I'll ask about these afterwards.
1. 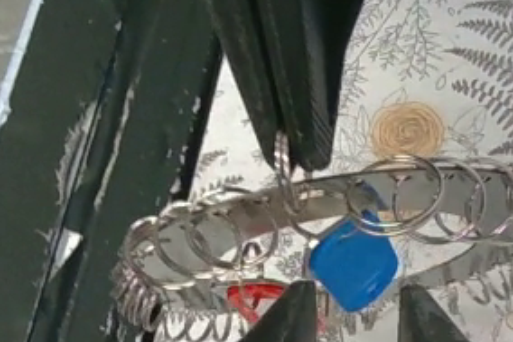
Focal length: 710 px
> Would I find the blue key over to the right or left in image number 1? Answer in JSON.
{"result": "right"}
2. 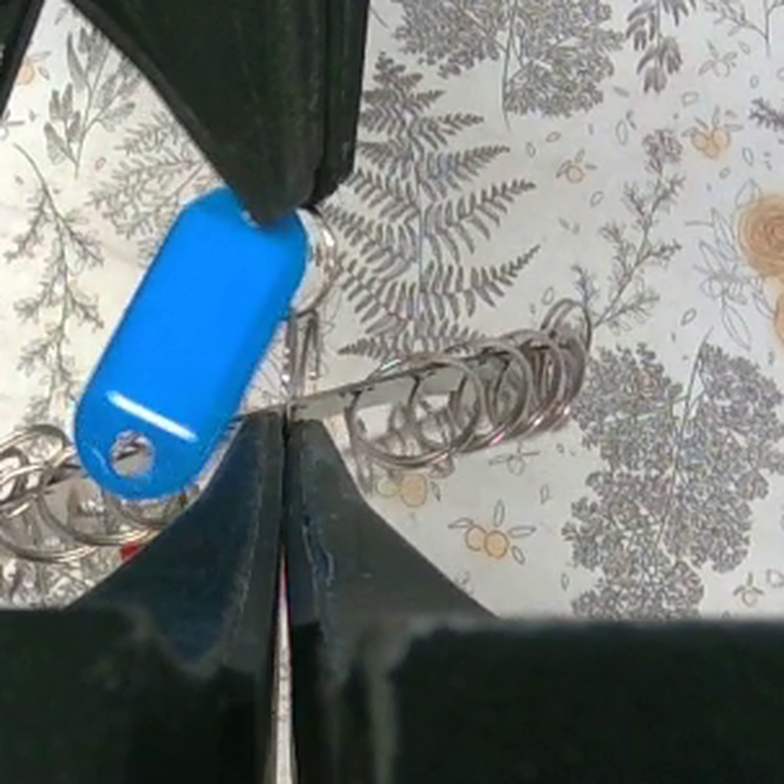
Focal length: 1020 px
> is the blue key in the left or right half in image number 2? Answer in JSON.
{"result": "left"}
